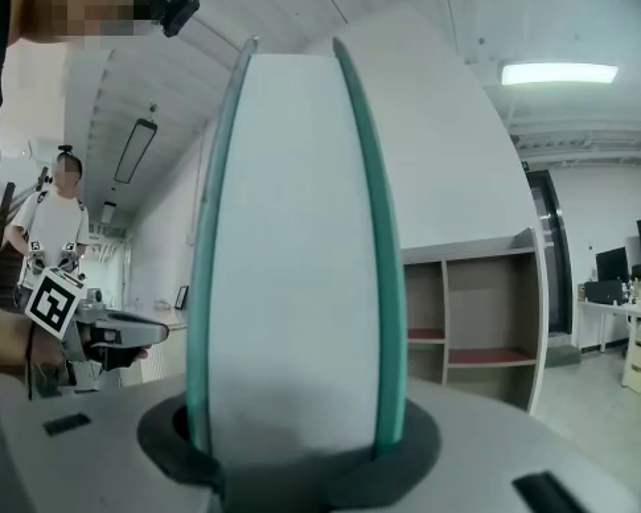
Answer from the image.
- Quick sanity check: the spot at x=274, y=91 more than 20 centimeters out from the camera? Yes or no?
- no
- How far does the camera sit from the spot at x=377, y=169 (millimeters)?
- It's roughly 73 millimeters from the lens.
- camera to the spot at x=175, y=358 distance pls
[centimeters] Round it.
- I'd estimate 79 centimeters.
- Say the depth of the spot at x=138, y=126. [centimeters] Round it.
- Its depth is about 105 centimeters.
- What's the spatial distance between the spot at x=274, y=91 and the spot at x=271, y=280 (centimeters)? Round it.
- Roughly 9 centimeters.
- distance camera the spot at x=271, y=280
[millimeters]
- About 61 millimeters.
